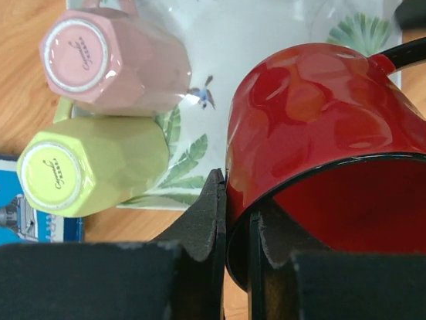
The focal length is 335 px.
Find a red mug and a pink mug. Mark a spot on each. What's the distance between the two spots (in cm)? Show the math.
Red mug: at (326, 118), depth ≈ 10.7 cm
Pink mug: at (113, 57), depth ≈ 21.4 cm
Offset in the image plane ≈ 11.9 cm
Depth offset = 21.4 - 10.7 = 10.7 cm
Distance = √(offset in the image plane² + depth offset²) = √(11.9² + 10.7²) = 16.0 cm
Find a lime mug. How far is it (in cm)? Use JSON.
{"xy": [90, 166], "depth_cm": 22.6}
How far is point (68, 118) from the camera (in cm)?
25.3
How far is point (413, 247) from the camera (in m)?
0.136
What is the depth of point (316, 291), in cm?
3.2
